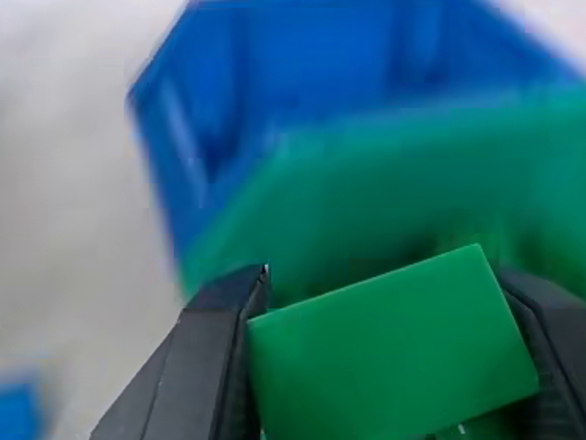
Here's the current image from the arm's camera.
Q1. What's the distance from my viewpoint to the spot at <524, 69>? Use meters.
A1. about 0.277 meters

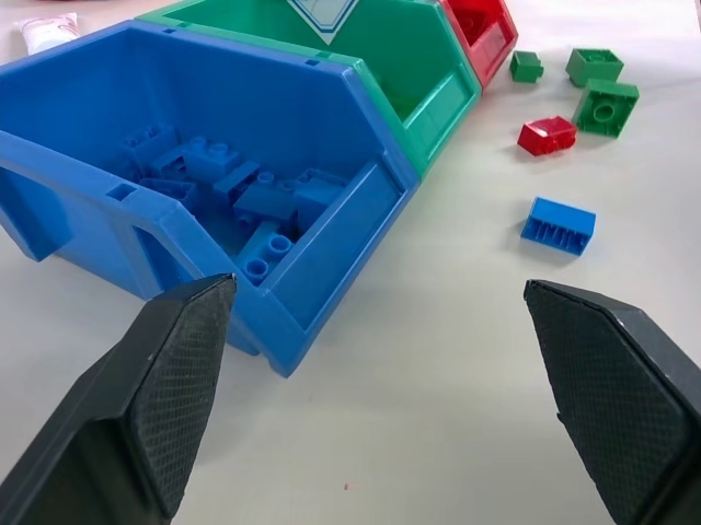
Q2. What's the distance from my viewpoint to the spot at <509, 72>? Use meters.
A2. about 0.378 meters

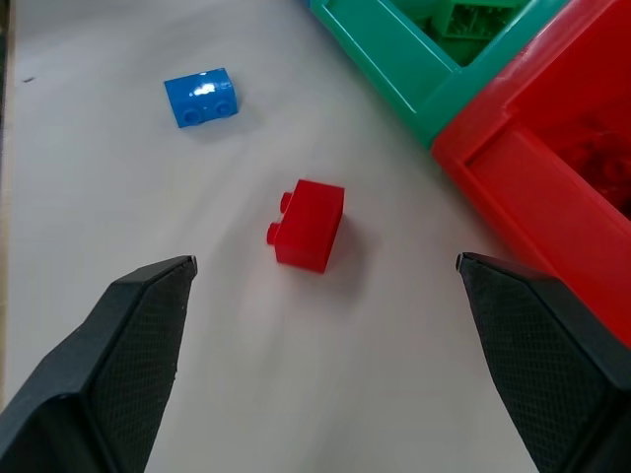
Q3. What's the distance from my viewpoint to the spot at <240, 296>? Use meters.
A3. about 0.146 meters

